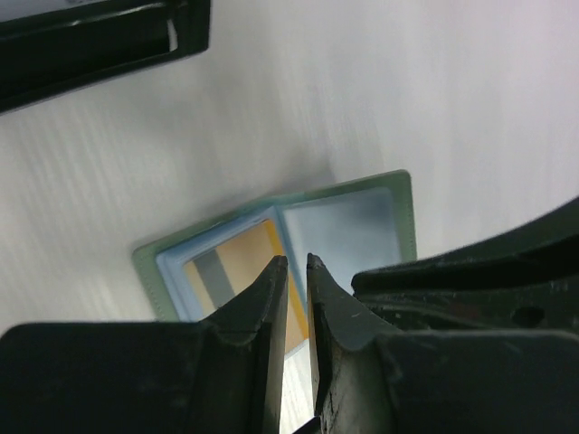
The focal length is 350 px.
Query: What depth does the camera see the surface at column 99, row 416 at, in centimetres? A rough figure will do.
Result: 3
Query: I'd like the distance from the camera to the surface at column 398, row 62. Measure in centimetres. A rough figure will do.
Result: 24
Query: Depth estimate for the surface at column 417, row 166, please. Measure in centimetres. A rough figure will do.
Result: 27
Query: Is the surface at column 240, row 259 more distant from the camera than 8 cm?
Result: yes
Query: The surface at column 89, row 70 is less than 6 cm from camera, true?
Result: no
